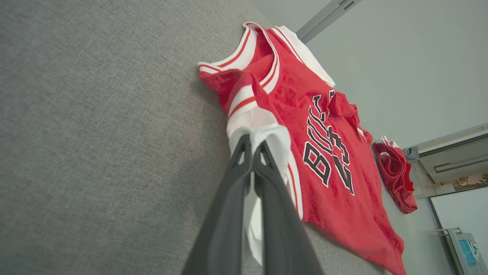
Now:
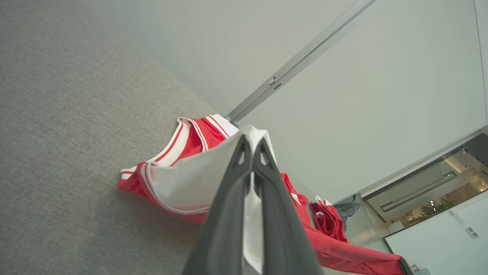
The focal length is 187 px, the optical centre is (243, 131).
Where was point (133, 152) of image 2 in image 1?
[205, 48]
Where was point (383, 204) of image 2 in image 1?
[438, 164]
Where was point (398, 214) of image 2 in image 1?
[451, 177]
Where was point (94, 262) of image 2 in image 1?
[180, 148]
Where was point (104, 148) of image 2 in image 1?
[176, 37]
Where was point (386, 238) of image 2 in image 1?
[432, 198]
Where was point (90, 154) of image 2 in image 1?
[164, 40]
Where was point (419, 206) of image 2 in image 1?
[480, 172]
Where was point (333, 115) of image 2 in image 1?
[414, 48]
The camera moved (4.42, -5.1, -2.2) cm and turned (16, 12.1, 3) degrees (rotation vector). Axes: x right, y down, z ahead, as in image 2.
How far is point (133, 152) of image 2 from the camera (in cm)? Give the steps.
Same point in image 1: (205, 48)
Lens distortion: small
With the camera's turn undone = (205, 48) rotated by (-16, -12.1, -3) degrees = (163, 105)
Shift in y = 105 - 152 = -47 px
Pixels from centre = 105 - 131 = -26 px
Depth = (focal length × move down - pixels from centre × move ahead) / shift = (187 × (-5.1) - (-26) × (-2.2)) / (-47) = (-953.7 - 57.2) / (-47) = -1010.9 / (-47) = 21.5 cm
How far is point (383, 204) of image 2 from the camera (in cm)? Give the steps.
Same point in image 1: (438, 164)
Lens distortion: too large to triangulate
Depth by eye ≈ 349.9 cm
